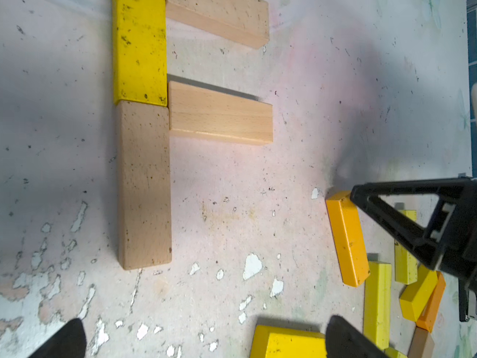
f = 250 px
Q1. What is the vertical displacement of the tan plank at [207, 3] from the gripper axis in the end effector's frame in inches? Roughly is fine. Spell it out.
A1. Four inches up.

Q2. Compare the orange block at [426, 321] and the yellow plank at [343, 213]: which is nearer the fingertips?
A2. The yellow plank.

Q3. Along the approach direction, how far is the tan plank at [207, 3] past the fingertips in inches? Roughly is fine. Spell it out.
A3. Five inches.

